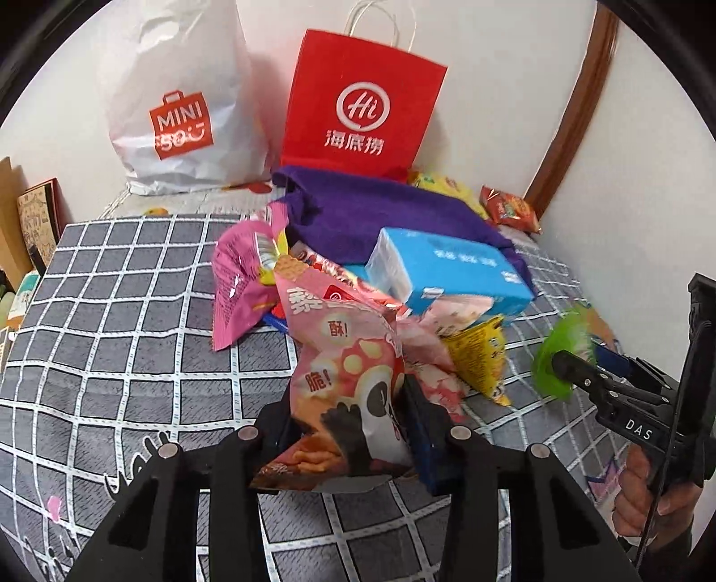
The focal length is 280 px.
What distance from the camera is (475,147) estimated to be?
520 millimetres

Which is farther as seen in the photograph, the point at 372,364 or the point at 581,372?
the point at 581,372

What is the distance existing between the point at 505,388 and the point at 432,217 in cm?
32.5

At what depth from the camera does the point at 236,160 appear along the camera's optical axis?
0.337 meters

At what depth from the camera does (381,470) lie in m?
0.076

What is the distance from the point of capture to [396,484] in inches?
5.54

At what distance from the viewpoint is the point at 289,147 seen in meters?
0.371

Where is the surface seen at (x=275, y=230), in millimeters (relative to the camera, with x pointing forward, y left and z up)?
(201, 60, 62)

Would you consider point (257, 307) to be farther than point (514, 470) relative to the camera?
Yes

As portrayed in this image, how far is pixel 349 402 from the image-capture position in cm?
8.0

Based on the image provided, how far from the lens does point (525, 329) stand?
291 millimetres

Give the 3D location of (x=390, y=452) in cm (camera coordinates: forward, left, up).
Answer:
(7.8, -1.2, -4.4)

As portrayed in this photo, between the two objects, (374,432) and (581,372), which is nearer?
(374,432)

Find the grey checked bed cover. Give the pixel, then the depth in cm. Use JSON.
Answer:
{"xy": [134, 314], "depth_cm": 17.7}

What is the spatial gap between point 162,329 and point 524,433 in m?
0.305

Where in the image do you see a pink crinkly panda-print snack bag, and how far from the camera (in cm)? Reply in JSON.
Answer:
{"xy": [345, 381], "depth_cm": 8.4}

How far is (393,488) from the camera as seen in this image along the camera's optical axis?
13.8cm

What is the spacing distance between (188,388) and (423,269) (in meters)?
0.195

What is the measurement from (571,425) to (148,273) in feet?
1.480
